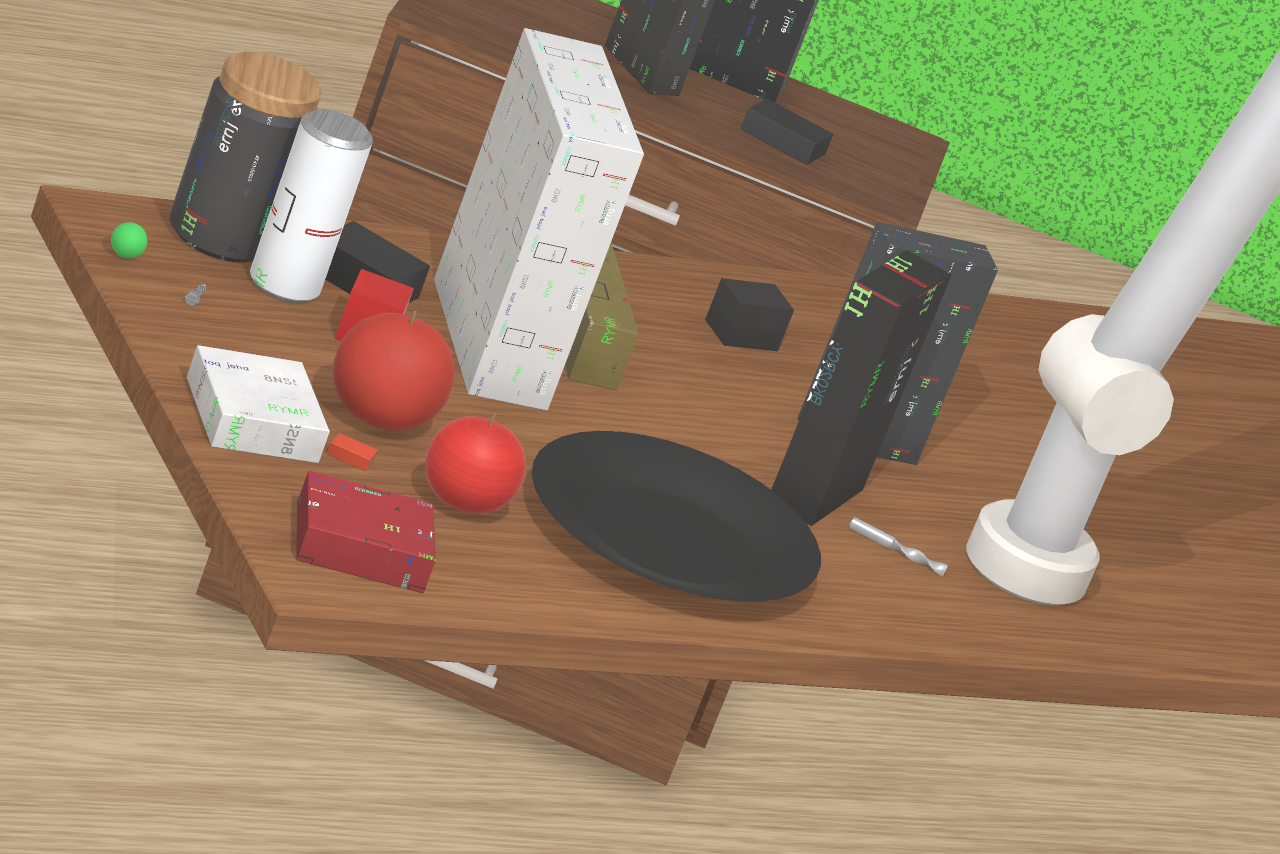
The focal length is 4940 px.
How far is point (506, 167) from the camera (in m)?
3.52
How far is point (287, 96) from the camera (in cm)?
350.6
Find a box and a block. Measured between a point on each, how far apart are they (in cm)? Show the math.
Box: at (537, 219), depth: about 344.2 cm
Block: at (749, 314), depth: about 370.7 cm
Difference across the image: about 16.5 cm
Depth difference = 370.7 - 344.2 = 26.5 cm
Total distance = sqrt(difference across the image^2 + depth difference^2) = sqrt(16.5^2 + 26.5^2) = 31.2 cm
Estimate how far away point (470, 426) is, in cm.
332.9
